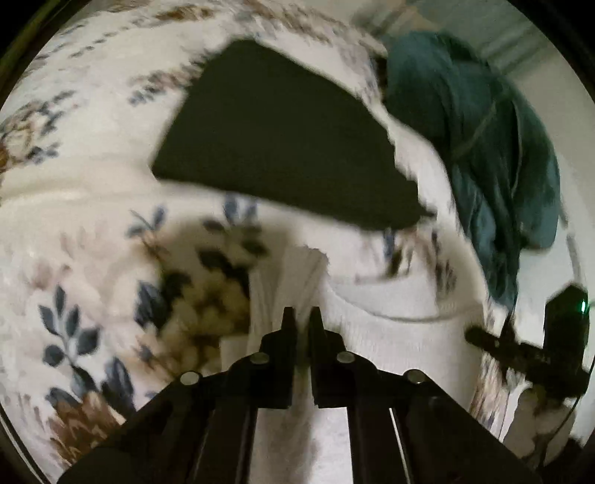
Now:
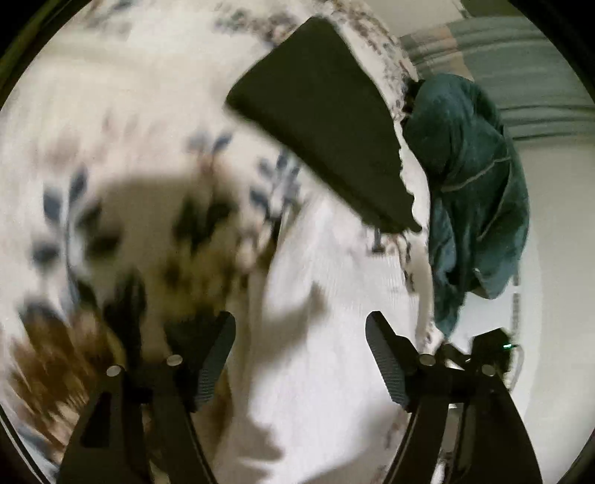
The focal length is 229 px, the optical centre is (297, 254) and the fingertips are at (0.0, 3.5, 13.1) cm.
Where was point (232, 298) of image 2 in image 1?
[207, 365]
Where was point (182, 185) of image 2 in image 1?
[133, 272]
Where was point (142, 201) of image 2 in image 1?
[105, 298]
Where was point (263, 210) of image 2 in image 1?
[220, 267]
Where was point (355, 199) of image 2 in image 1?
[340, 212]
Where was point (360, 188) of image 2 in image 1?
[341, 198]
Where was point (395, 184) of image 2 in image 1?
[387, 177]
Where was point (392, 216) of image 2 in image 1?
[394, 214]
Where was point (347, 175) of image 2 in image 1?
[320, 191]
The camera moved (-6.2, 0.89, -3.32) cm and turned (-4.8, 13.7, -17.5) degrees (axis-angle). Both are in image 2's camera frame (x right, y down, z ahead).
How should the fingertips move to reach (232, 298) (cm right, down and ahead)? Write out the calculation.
In image 1: (207, 365)
Lens distortion: too large to triangulate
Estimated depth ≈ 15.2 cm
Right of the camera ≈ -4.5 cm
Down from the camera ≈ 3.0 cm
From the fingertips = (right, down, depth) − fingertips = (-4.5, 3.0, 15.2) − (0.0, 3.5, 13.1) = (-4.5, -0.5, 2.1) cm
Would the fingertips close on that exact spot? no
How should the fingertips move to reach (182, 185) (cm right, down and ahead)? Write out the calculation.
In image 1: (133, 272)
Lens distortion: too large to triangulate
Estimated depth ≈ 12.9 cm
Right of the camera ≈ -7.4 cm
Down from the camera ≈ -4.4 cm
From the fingertips = (right, down, depth) − fingertips = (-7.4, -4.4, 12.9) − (0.0, 3.5, 13.1) = (-7.4, -7.9, -0.2) cm
Would the fingertips close on that exact spot? no
